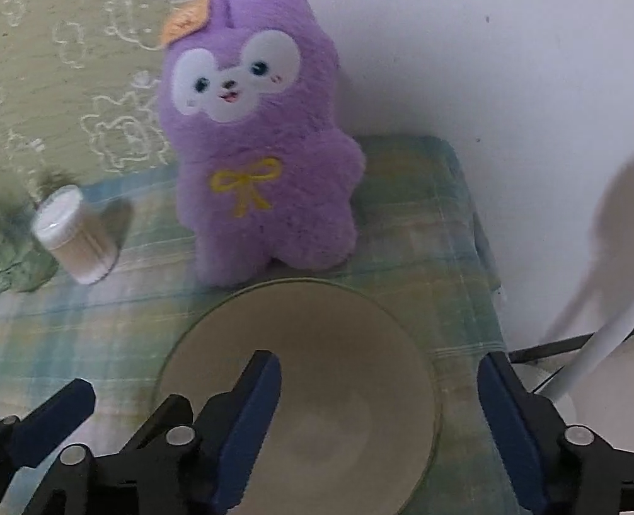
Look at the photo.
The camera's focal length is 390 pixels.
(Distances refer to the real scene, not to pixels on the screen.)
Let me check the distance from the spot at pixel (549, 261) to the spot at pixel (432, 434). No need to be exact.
Between the spot at pixel (549, 261) and the spot at pixel (432, 434), the distance is 20 inches.

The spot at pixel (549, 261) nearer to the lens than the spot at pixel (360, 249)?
no

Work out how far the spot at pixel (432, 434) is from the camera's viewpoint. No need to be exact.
The distance from the camera to the spot at pixel (432, 434) is 5 inches.

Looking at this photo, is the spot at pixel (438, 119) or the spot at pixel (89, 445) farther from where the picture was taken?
Between the spot at pixel (89, 445) and the spot at pixel (438, 119), the one that lies farther from the camera is the spot at pixel (438, 119).

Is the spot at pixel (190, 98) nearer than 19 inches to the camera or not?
yes

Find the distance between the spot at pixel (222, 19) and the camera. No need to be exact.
In camera coordinates, the spot at pixel (222, 19) has a depth of 9 inches.

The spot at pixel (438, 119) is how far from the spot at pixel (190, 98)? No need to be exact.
The spot at pixel (438, 119) lies at a distance from the spot at pixel (190, 98) of about 9 inches.

